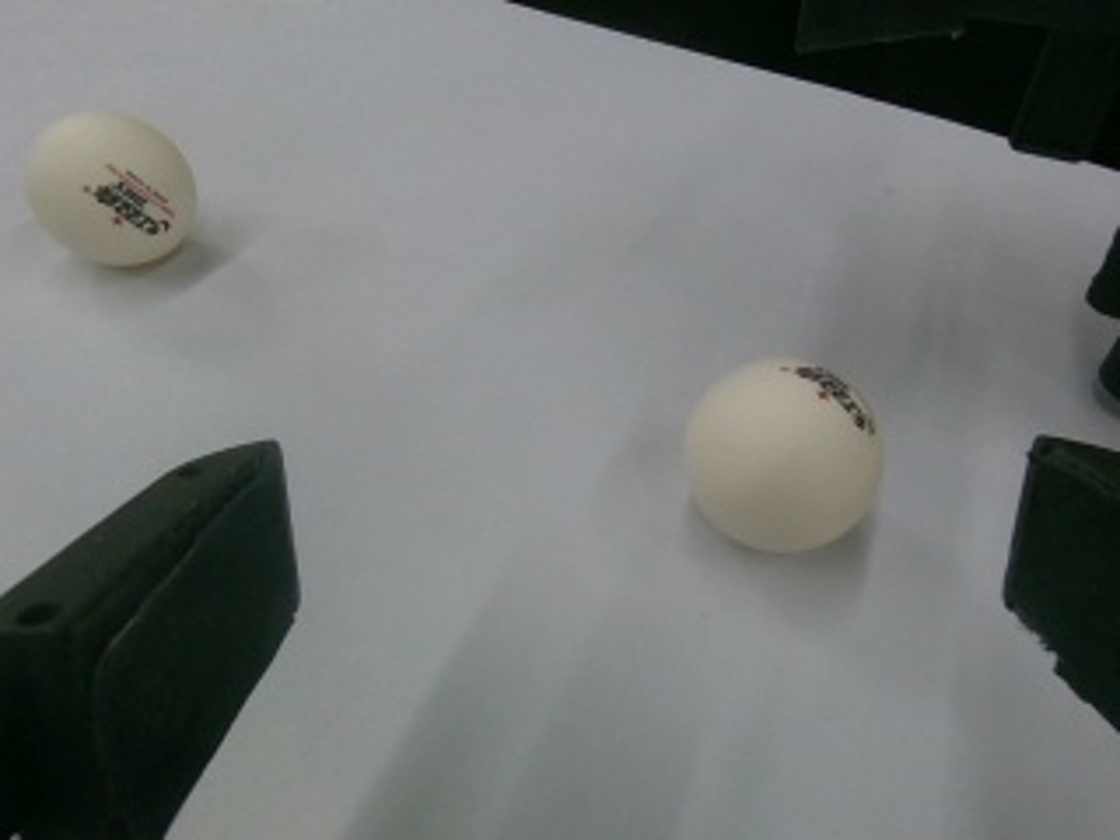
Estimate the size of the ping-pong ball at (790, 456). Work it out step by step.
Actual size ≈ 3.6 cm
Edge pixels: (687, 456), (880, 456)
Size in the image = 880 - 687 = 193 px
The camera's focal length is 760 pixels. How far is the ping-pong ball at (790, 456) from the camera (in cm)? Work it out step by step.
Depth = focal length × actual size / size in the image = 760 × 3.6 / 193 = 14.2 cm
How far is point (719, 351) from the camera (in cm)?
21.3
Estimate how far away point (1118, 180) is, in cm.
32.0
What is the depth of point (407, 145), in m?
0.280
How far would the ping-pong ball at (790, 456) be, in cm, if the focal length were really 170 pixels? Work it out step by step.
Depth = focal length × actual size / size in the image = 170 × 3.6 / 193 = 3.2 cm
